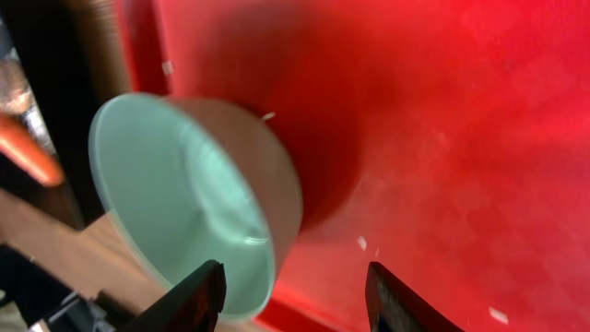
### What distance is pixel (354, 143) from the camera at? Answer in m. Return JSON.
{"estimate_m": 0.130}

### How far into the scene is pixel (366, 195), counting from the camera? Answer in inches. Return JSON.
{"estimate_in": 5.4}

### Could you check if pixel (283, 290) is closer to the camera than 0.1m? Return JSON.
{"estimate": false}

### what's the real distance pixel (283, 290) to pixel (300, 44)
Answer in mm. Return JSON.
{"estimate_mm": 150}

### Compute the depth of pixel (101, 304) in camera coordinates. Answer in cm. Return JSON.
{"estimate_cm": 44.0}

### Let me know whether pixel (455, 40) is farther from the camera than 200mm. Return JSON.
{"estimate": false}

